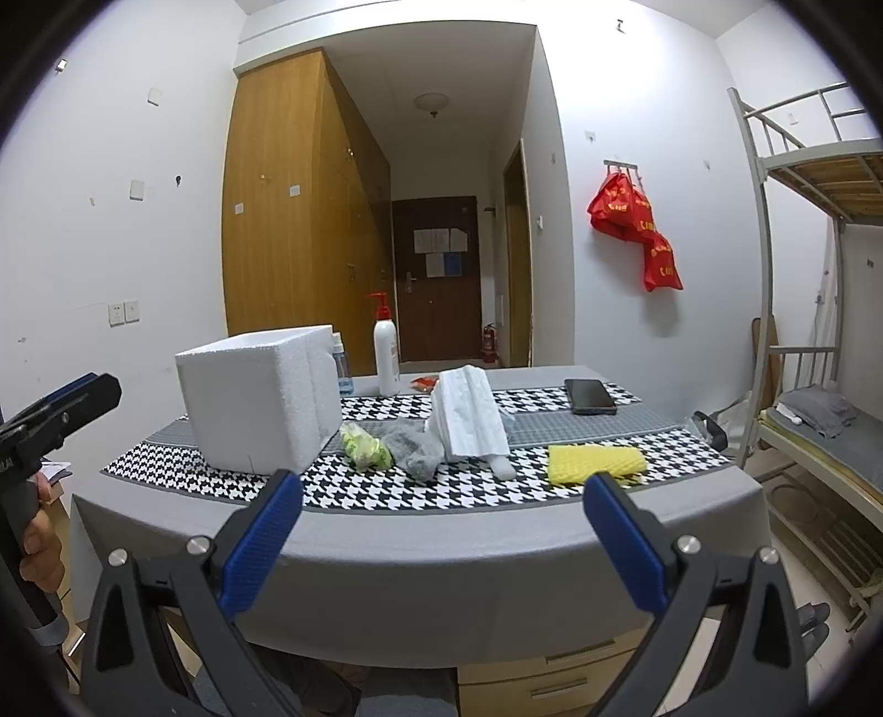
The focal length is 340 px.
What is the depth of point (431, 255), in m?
3.99
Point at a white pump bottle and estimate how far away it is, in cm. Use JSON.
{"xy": [387, 353], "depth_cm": 64.0}
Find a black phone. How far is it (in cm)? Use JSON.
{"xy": [590, 396], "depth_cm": 56.2}
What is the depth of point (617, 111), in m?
1.20
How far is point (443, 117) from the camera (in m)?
2.48
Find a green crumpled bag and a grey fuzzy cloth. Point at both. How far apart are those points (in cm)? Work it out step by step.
Green crumpled bag: pixel (365, 446), depth ≈ 39.1 cm
Grey fuzzy cloth: pixel (414, 447), depth ≈ 40.8 cm
Offset across the image ≈ 5.8 cm
Depth offset = 40.8 - 39.1 = 1.7 cm
Distance = sqrt(offset across the image^2 + depth offset^2) = sqrt(5.8^2 + 1.7^2) = 6.0 cm
